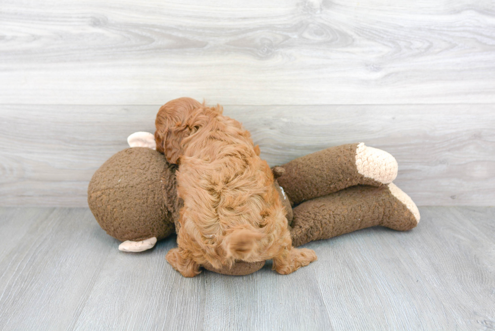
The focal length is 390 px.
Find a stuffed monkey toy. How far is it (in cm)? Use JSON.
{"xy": [297, 183], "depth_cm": 70.8}
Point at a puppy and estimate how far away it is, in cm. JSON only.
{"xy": [223, 193], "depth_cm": 53.1}
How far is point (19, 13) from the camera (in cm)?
68.0
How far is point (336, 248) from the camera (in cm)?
67.5
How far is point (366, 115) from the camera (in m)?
0.737
